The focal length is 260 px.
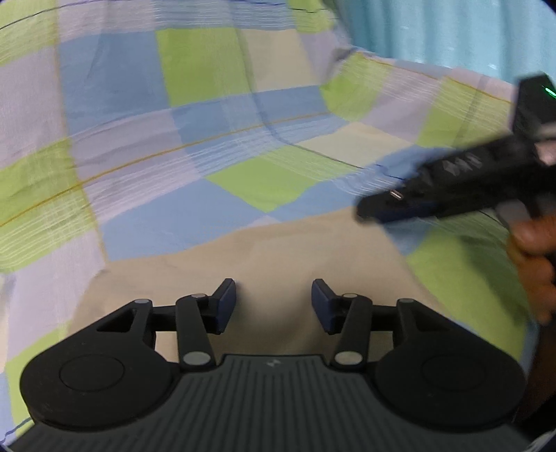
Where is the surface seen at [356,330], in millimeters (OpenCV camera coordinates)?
(25, 34, 74)

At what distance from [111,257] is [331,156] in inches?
13.55

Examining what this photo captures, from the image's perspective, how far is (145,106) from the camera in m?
0.33

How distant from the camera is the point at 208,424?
4.0 cm

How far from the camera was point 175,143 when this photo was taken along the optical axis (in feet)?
1.24

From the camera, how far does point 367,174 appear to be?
13.30 inches

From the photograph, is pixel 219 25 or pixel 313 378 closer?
pixel 313 378

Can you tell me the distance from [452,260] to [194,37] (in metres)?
0.50

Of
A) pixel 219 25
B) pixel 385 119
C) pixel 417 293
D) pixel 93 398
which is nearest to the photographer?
pixel 93 398

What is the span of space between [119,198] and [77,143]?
0.11 meters

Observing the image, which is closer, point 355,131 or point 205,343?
point 205,343

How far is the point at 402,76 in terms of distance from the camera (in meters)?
0.44

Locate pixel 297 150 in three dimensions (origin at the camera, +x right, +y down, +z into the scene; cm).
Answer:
(3.5, -12.7, 43.3)

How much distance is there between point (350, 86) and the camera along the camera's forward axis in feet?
1.71

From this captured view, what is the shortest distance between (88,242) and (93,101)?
0.661 feet

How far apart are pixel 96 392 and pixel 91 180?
0.35 meters

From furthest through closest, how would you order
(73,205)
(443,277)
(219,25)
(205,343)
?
(219,25) → (73,205) → (443,277) → (205,343)

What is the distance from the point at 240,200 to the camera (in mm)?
309

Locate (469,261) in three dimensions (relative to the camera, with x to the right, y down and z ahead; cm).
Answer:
(18.1, 3.6, 19.0)

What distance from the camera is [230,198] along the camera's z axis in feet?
1.03

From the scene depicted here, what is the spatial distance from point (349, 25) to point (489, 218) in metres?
0.67

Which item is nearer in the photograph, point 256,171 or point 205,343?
point 205,343

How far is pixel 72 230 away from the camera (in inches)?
10.70
